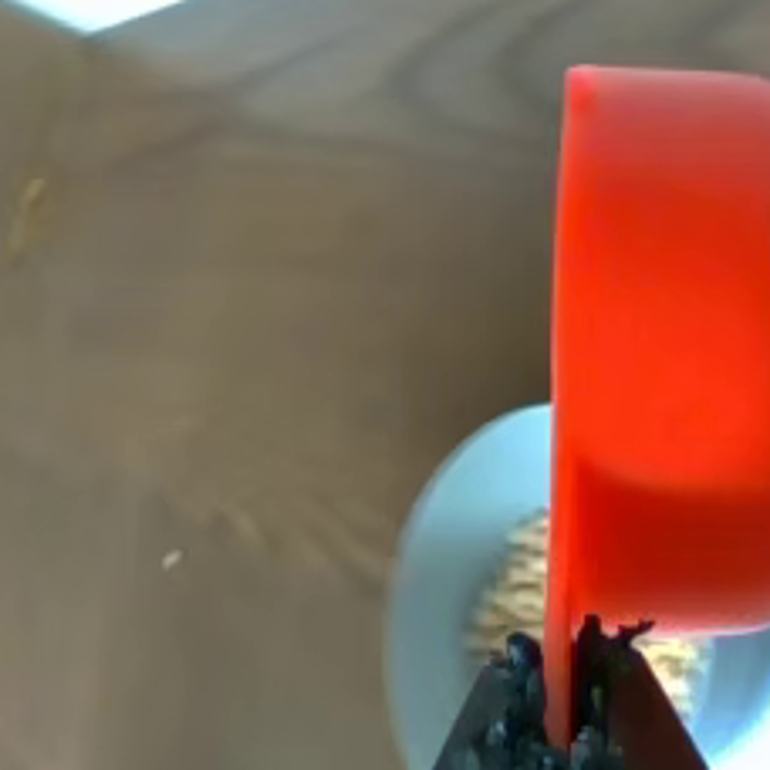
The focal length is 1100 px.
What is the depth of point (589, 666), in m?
0.086
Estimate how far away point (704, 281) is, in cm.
9.5
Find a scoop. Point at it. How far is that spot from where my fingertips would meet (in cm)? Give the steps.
Where the fingertips would meet: at (530, 751), depth ≈ 9.5 cm
Scoop: at (714, 248), depth ≈ 9.6 cm
Ahead = object depth − fingertip depth = 9.6 − 9.5 = 0.1 cm
Right of the fingertips ≈ 1.6 cm
Down from the fingertips ≈ -4.4 cm
Straight-line distance = √(ahead² + right² + down²) = √(0.1² + 1.6² + (-4.4)²) = 4.7 cm
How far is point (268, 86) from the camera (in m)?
0.683
